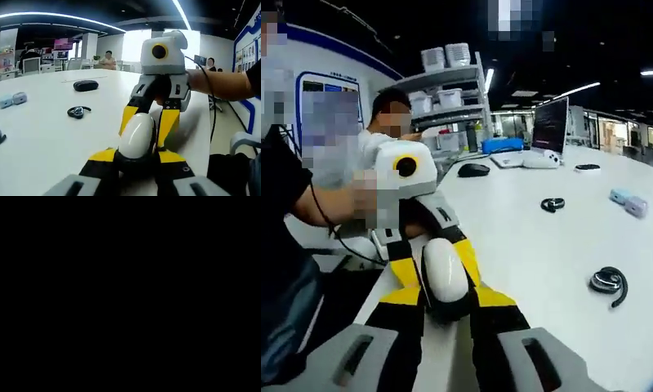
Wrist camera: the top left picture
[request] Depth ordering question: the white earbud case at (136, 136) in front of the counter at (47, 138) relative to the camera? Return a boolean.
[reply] true
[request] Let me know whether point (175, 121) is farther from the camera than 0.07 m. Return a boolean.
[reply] true
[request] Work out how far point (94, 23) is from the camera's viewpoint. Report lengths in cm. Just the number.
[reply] 425.2
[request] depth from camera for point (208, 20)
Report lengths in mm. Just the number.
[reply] 2446
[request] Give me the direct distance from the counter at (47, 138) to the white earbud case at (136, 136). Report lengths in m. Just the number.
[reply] 0.133
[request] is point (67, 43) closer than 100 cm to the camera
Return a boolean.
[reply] false
